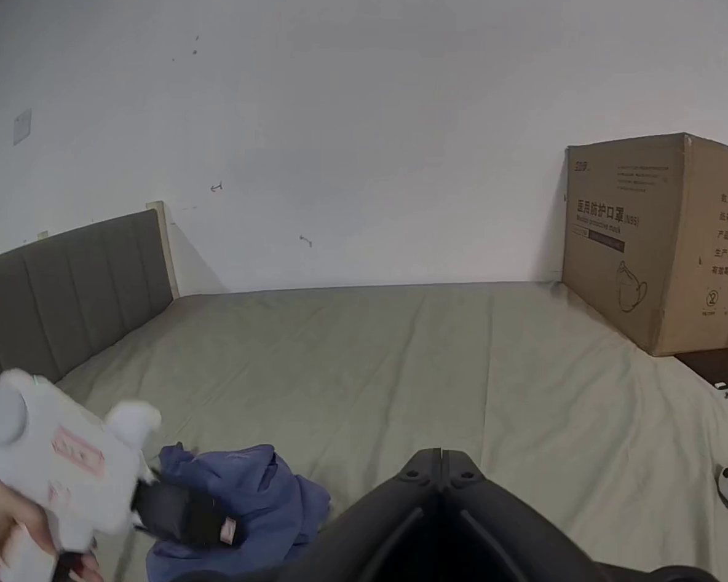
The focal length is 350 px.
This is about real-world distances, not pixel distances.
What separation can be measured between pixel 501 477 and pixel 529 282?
0.92 meters

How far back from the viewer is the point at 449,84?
1.01 metres

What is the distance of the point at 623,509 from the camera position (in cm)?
27.6

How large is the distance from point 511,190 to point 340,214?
59.1 centimetres

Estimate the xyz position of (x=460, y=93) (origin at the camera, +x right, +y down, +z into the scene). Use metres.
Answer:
(0.291, -0.661, 1.012)

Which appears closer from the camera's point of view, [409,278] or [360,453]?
[360,453]

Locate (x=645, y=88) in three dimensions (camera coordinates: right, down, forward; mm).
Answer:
(987, -789, 857)

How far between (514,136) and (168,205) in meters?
1.31

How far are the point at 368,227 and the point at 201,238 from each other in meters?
0.66

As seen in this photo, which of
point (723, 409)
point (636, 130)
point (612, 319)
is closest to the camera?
point (723, 409)

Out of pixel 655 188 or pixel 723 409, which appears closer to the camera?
pixel 723 409

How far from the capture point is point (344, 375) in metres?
0.67

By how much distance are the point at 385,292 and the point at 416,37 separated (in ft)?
2.86

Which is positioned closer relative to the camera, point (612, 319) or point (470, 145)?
point (612, 319)

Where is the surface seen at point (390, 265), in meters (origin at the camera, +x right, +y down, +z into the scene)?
(0.092, -0.088, 1.225)

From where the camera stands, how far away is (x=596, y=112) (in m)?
0.94

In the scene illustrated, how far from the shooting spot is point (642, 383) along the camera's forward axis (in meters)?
0.50

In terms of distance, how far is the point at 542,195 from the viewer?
1.08 m

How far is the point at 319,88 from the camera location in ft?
3.51

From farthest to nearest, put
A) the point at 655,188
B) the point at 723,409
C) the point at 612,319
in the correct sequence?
the point at 612,319 > the point at 655,188 > the point at 723,409

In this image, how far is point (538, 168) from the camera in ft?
3.44

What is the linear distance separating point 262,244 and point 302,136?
408 millimetres

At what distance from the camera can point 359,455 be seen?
0.45m
